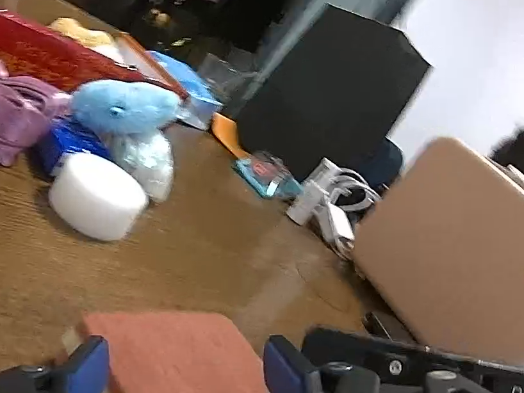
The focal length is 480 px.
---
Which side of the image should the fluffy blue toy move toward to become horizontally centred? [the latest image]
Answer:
right
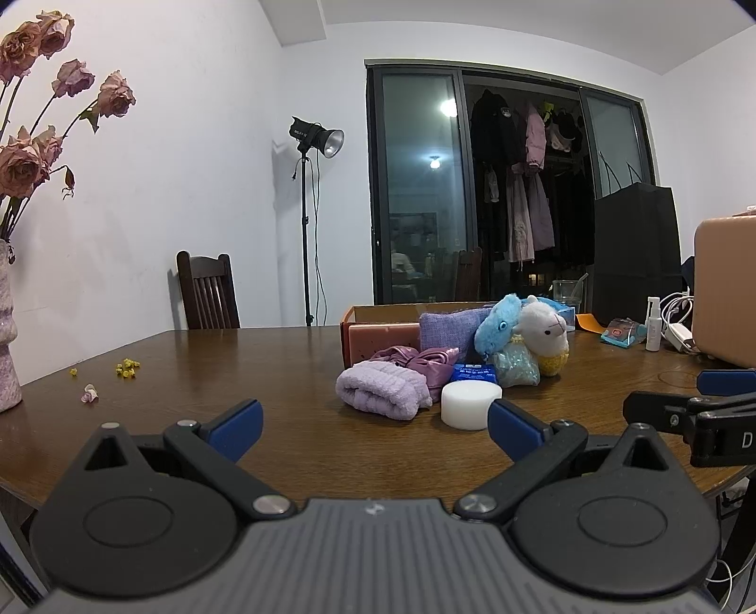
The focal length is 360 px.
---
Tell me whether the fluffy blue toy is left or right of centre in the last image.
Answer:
right
